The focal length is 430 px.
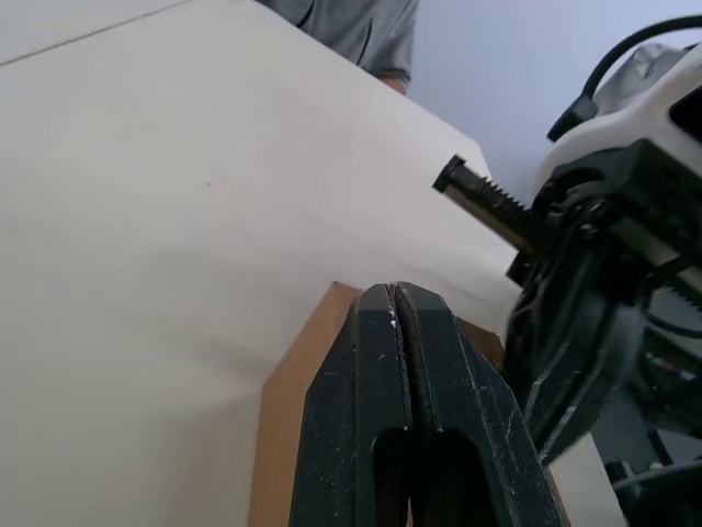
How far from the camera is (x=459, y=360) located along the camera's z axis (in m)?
0.066

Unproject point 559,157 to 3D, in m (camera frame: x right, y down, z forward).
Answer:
(0.073, -0.036, 0.151)

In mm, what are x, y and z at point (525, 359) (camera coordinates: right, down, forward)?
(43, 24, 107)

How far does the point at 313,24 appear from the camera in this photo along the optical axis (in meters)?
0.833

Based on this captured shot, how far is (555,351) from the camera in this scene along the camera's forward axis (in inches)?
4.06

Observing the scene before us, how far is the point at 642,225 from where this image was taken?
11.8 centimetres

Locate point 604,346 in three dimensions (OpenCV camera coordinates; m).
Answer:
(0.060, 0.020, 0.102)

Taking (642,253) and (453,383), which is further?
(642,253)

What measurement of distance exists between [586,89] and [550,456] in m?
0.153

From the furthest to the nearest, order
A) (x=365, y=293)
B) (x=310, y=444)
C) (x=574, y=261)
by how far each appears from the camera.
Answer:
(x=574, y=261) → (x=365, y=293) → (x=310, y=444)

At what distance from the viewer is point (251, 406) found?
6.37 inches

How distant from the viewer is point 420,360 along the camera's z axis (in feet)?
0.216

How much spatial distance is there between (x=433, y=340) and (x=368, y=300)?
0.017 m

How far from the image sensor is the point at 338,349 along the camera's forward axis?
0.239 feet

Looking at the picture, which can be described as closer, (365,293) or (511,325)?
(365,293)

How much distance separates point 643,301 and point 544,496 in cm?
7.9

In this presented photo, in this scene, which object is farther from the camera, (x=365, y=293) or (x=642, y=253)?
(x=642, y=253)

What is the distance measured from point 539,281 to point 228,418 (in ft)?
0.373

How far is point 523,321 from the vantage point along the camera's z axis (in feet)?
0.384

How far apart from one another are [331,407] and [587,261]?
0.291 feet

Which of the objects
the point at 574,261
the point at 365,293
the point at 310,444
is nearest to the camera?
the point at 310,444

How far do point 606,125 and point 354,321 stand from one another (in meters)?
0.115

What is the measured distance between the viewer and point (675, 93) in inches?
4.80
